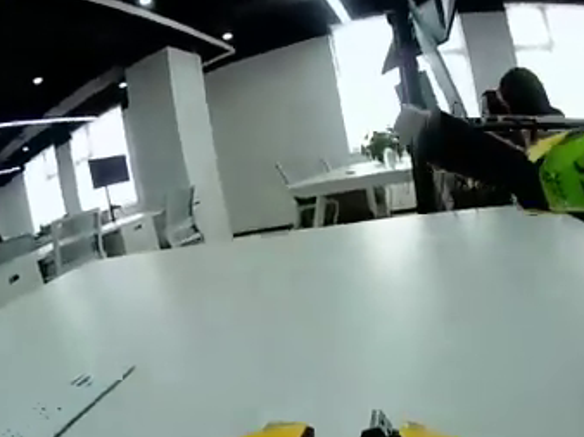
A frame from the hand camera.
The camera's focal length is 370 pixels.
the surface at 173,303 z-depth (m):
0.398
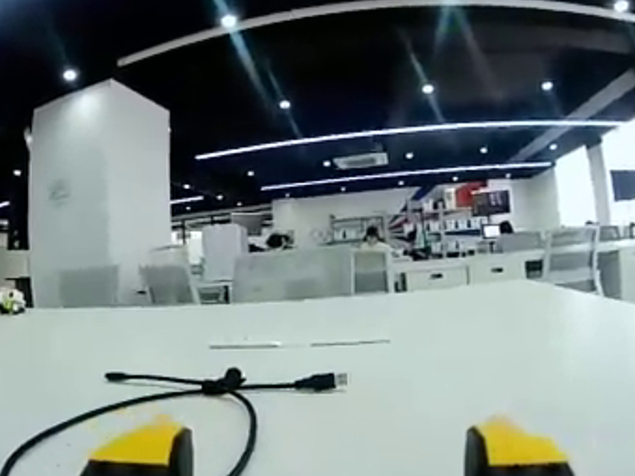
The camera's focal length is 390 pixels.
the surface at 460,198 z-depth (m):
5.333
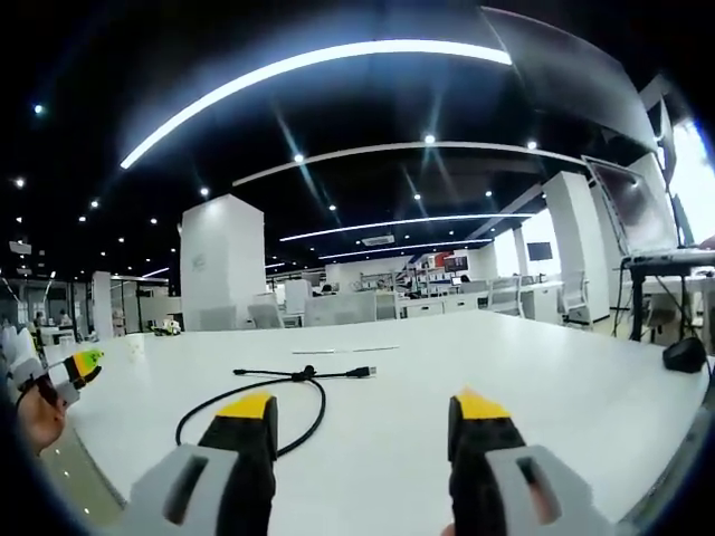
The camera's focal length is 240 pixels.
the surface at 427,185 z-depth (m):
3.974
